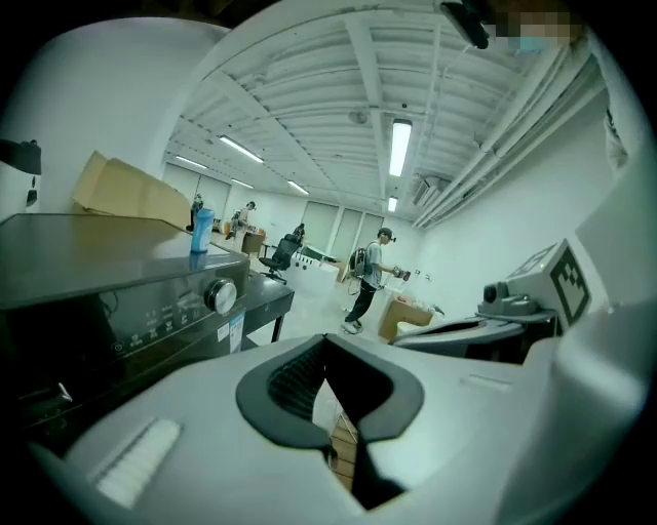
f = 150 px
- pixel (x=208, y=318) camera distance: 9.4 in
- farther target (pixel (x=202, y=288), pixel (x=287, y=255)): Pixel (x=287, y=255)
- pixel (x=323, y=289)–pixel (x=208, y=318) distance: 119.0 in
